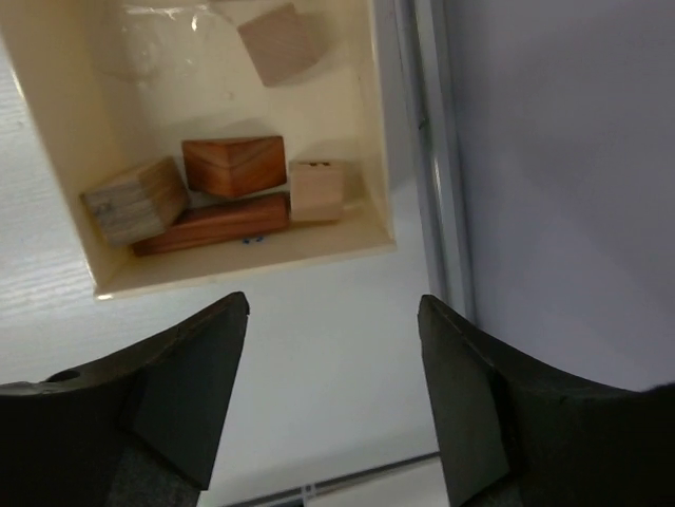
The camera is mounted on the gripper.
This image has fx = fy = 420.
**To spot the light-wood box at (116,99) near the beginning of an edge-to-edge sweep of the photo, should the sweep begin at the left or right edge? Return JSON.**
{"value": "left"}

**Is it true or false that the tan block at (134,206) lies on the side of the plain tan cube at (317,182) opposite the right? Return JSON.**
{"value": "true"}

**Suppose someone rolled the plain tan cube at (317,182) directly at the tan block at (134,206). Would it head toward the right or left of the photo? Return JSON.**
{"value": "left"}

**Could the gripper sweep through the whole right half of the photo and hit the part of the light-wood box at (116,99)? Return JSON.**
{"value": "no"}

